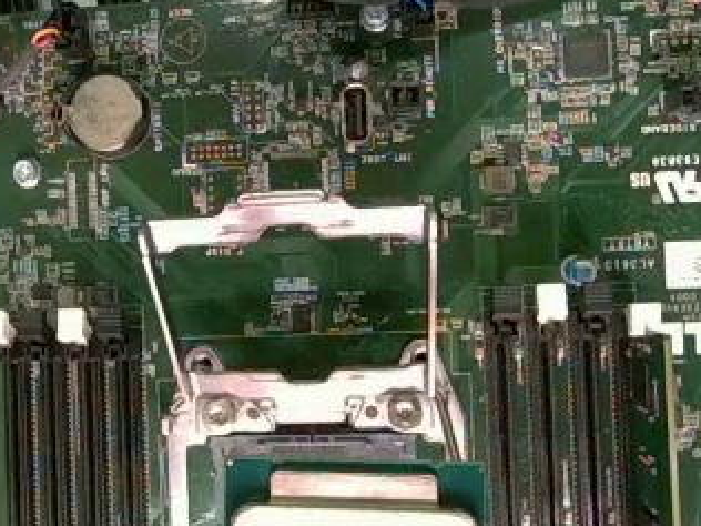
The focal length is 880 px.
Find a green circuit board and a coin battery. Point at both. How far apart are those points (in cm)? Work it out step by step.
Green circuit board: at (591, 154), depth: about 21.8 cm
Coin battery: at (103, 114), depth: about 22.9 cm
Gap in the image plane: about 12.4 cm
Depth gap = 22.9 - 21.8 = 1.1 cm
Distance = sqrt(gap in the image plane^2 + depth gap^2) = sqrt(12.4^2 + 1.1^2) = 12.4 cm
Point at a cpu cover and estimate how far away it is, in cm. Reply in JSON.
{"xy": [291, 307], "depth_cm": 22.6}
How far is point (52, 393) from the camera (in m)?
0.230
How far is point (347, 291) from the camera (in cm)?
22.5
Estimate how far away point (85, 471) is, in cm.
22.9
